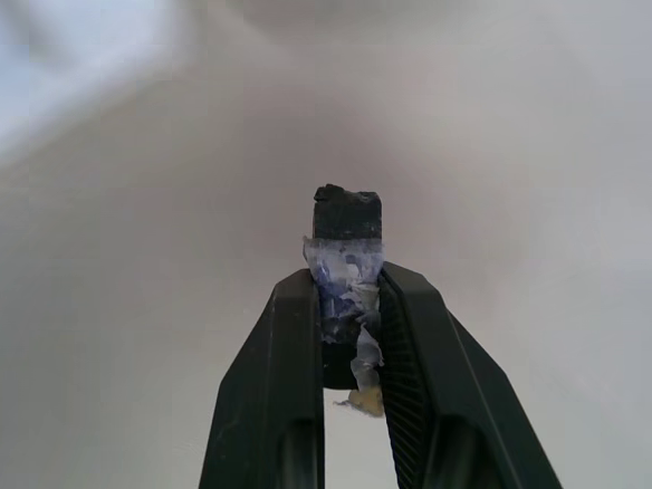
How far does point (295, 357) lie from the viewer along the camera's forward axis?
6.4 cm

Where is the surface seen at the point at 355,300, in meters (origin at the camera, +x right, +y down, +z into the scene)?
(0.006, 0.011, 0.085)

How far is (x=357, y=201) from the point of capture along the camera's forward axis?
9.2 cm

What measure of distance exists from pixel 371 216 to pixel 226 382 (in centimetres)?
4.4

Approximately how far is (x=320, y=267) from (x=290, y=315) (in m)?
0.02

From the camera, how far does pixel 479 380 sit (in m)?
0.06

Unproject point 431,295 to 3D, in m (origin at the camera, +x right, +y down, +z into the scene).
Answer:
(0.018, 0.009, 0.076)

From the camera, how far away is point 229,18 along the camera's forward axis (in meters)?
0.14

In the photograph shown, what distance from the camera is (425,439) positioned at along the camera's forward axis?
0.06m

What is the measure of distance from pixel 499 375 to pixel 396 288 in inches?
0.85

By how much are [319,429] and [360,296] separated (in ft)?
0.10

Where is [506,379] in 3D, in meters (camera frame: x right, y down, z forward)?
(0.026, 0.019, 0.065)

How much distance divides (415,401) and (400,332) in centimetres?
1.1

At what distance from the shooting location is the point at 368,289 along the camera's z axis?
0.09 m

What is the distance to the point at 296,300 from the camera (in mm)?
76

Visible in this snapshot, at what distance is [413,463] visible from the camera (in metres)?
0.07

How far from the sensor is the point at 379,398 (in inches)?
3.23
